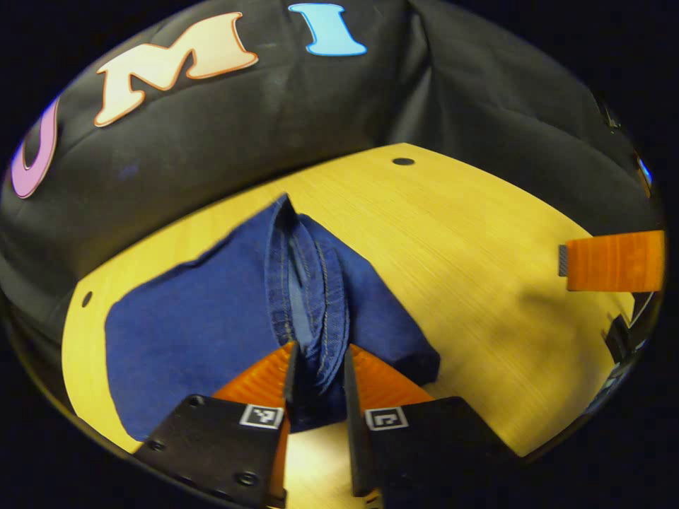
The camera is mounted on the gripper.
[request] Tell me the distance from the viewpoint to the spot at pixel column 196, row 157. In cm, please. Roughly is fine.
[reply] Somewhere near 29 centimeters.
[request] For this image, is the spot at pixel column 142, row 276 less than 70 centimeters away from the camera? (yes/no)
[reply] Yes.
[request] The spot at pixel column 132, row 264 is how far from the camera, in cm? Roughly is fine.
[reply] The camera is 31 centimeters from the spot at pixel column 132, row 264.
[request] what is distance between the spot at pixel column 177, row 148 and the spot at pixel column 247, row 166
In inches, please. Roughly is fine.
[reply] About 6 inches.
